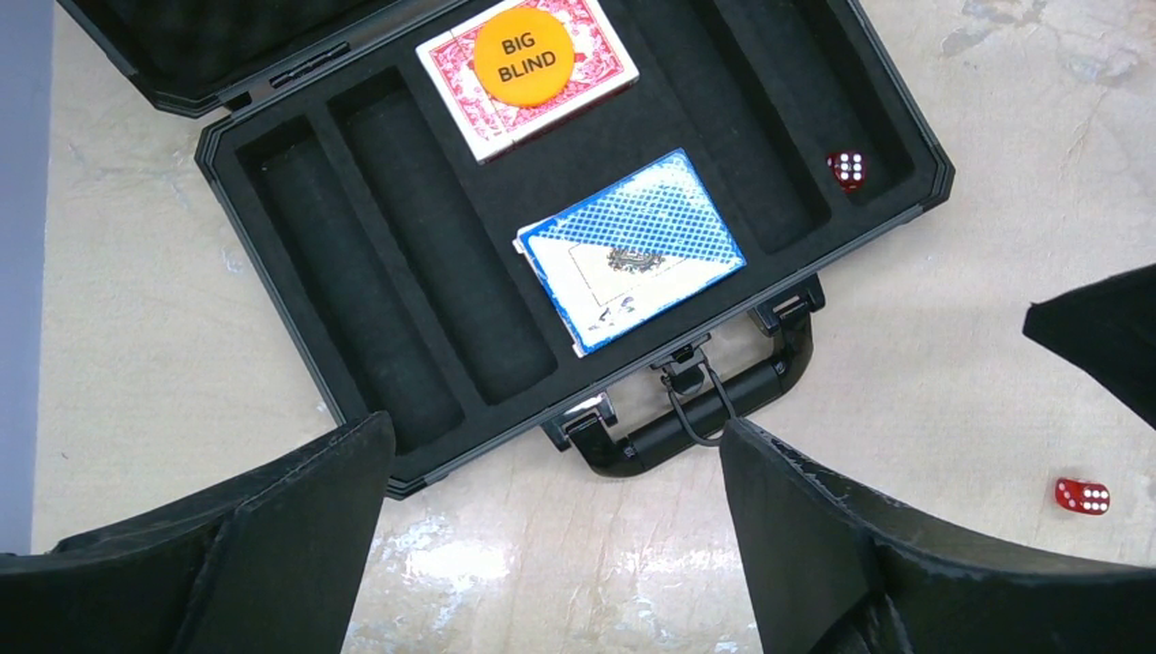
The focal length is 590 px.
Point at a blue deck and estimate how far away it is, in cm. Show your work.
Location: (630, 245)
Opposite edges: (548, 295), (714, 203)
Apparent size = √((714 − 548)² + (295 − 203)²) = 190 px
Actual size ≈ 9.2 cm
Depth = focal length × actual size / apparent size = 590 × 9.2 / 190 = 28.6 cm
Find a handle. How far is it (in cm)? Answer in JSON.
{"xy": [695, 409], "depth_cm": 32.0}
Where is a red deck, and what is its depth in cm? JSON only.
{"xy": [464, 102], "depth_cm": 28.7}
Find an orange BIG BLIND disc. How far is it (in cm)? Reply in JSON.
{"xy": [525, 55], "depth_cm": 28.5}
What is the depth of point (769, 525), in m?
0.110
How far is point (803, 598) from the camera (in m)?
0.093
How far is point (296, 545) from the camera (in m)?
0.098
